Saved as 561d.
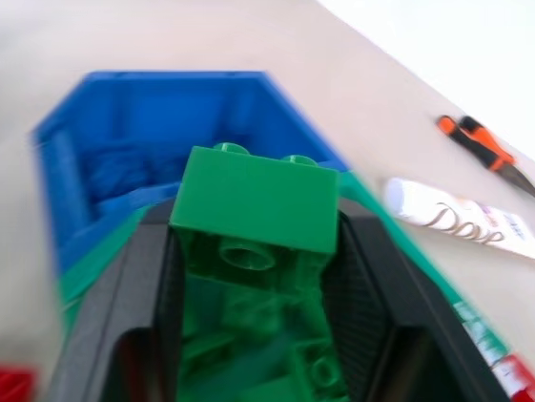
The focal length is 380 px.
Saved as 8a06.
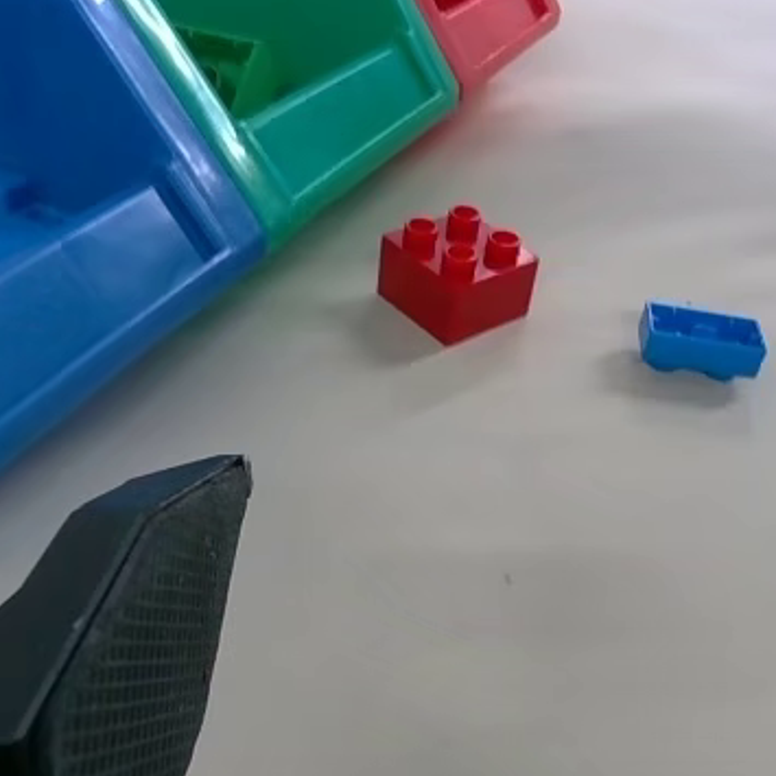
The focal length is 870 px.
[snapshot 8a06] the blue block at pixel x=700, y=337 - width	1.6 centimeters
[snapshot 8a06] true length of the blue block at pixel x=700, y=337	3.3 centimeters
